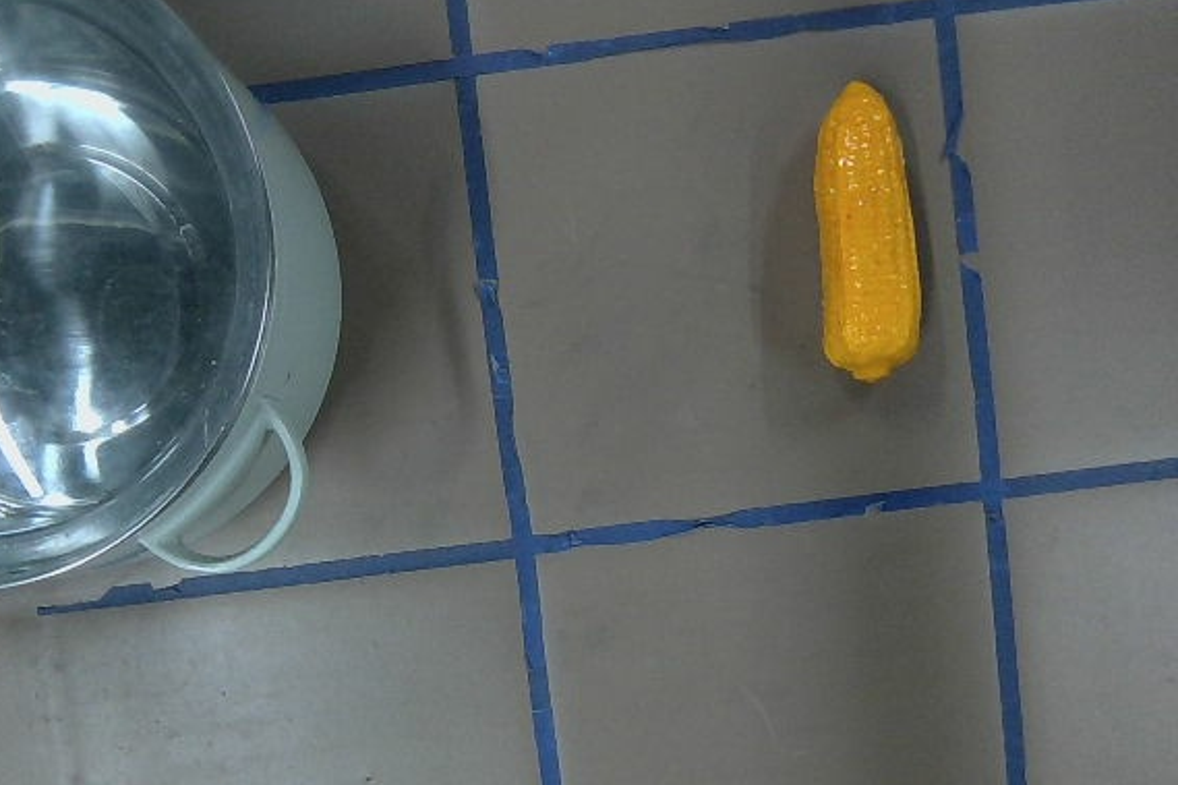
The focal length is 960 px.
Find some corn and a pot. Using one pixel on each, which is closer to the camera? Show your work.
Corn: pixel (868, 228), depth ≈ 43.8 cm
Pot: pixel (63, 303), depth ≈ 37.1 cm
Compare the depths: 37.1 < 43.8
Answer: pot
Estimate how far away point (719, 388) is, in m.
0.480
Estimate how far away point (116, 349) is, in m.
0.382
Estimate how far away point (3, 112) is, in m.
0.364
